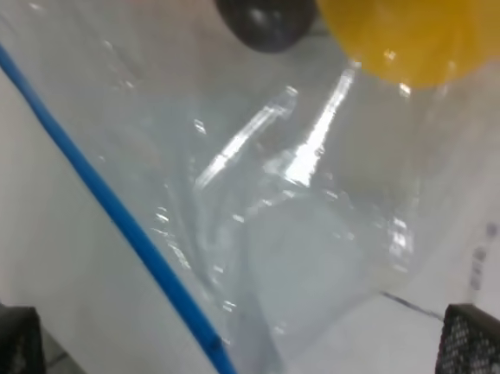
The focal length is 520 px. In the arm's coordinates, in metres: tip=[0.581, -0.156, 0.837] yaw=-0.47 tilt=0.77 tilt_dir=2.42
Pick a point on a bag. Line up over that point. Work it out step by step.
Bag: pixel (292, 225)
Spot straight below the gripper: (450, 236)
Gap right in the image ≈ -0.076 m
Gap up in the image ≈ -0.009 m (measured in the arm's xy plane; from this camera angle, the point appears above the landing spot)
Image right, in the arm's axes = (cos(yaw), sin(yaw)) = (cos(-0.47), sin(-0.47)) = (0.892, -0.453)
Image up, in the arm's axes = (-sin(yaw), cos(yaw)) = (0.453, 0.892)
Move = gap right × image right + gap up × image up = -0.076 × (0.892, -0.453) + (-0.009) × (0.453, 0.892) = (-0.072, 0.026) m
New position = tip + move = (0.581, -0.156) + (-0.072, 0.026) = (0.509, -0.130) m
Distance to move = √((-0.072)² + 0.026²) = 0.077 m
Lined up to begin with (within 0.02 m)? 0.077 ≥ 0.02, so no
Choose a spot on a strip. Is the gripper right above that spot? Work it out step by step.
Strip: pixel (118, 215)
Spot straight below the gripper: (450, 236)
Gap right in the image ≈ -0.227 m
Gap up in the image ≈ -0.026 m (measured in the arm's xy plane; from this camera angle, the point appears above the landing spot)
Image right, in the arm's axes = (cos(yaw), sin(yaw)) = (cos(-0.47), sin(-0.47)) = (0.892, -0.453)
Image up, in the arm's axes = (-sin(yaw), cos(yaw)) = (0.453, 0.892)
Move = gap right × image right + gap up × image up = -0.227 × (0.892, -0.453) + (-0.026) × (0.453, 0.892) = (-0.214, 0.080) m
New position = tip + move = (0.581, -0.156) + (-0.214, 0.080) = (0.367, -0.076) m
Distance to move = √((-0.214)² + 0.080²) = 0.228 m
Lined up (within 0.02 m)? 0.228 ≥ 0.02, so no
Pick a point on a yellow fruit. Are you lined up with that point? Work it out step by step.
Yellow fruit: pixel (413, 35)
Spot straight below the gripper: (450, 236)
Gap right in the image ≈ -0.020 m
Gap up in the image ≈ 0.077 m
Image right, in the arm's axes = (cos(yaw), sin(yaw)) = (cos(-0.47), sin(-0.47)) = (0.892, -0.453)
Image up, in the arm's axes = (-sin(yaw), cos(yaw)) = (0.453, 0.892)
Move = gap right × image right + gap up × image up = -0.020 × (0.892, -0.453) + 0.077 × (0.453, 0.892) = (0.017, 0.078) m
New position = tip + move = (0.581, -0.156) + (0.017, 0.078) = (0.598, -0.078) m
Distance to move = √(0.017² + 0.078²) = 0.080 m
Lined up (within 0.02 m)? 0.080 ≥ 0.02, so no
